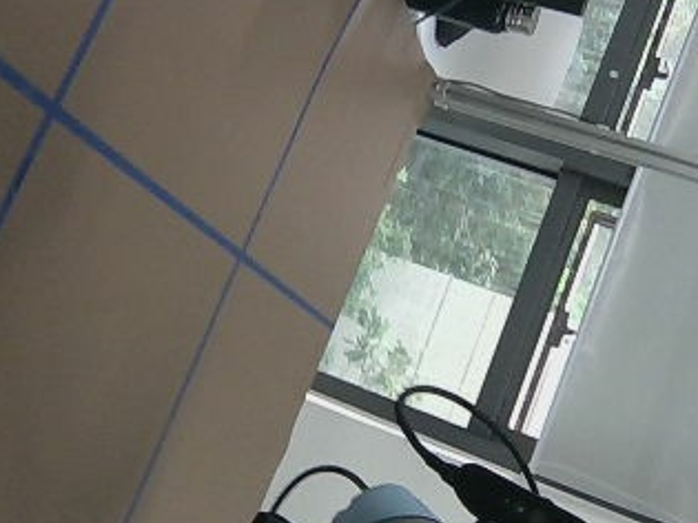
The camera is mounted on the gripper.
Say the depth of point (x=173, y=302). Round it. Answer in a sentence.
It's 1.0 metres away.
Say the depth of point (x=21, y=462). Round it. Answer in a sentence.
It's 0.9 metres away.
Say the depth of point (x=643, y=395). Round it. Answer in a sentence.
It's 2.6 metres away.
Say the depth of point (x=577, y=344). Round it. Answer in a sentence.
It's 2.6 metres away.
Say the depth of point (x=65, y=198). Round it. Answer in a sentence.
It's 0.8 metres away.
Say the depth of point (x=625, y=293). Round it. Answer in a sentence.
It's 2.6 metres away.
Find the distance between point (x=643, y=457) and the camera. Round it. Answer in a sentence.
Point (x=643, y=457) sits about 2.5 metres away.
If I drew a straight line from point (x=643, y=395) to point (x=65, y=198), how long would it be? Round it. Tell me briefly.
2.1 metres or so.
